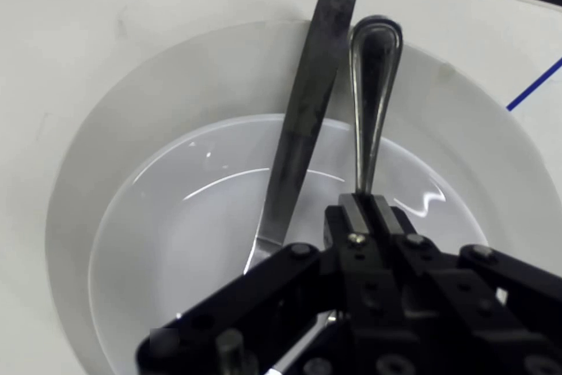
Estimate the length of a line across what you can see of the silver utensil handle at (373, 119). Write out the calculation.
Actual size ≈ 6.6 cm
Endpoints: (371, 189), (377, 16)
Size in pixels = sqrt((377 - 371)^2 + (189 - 16)^2) = 173 px
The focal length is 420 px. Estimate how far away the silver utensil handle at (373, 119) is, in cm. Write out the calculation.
Distance = focal length * actual size / size in pixels = 420 * 6.6 / 173 = 16.0 cm
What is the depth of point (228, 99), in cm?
18.4
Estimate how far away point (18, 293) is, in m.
0.25
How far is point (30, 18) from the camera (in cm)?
20.6
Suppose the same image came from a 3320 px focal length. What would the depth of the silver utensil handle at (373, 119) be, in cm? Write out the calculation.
Distance = focal length * actual size / size in pixels = 3320 * 6.6 / 173 = 126.7 cm
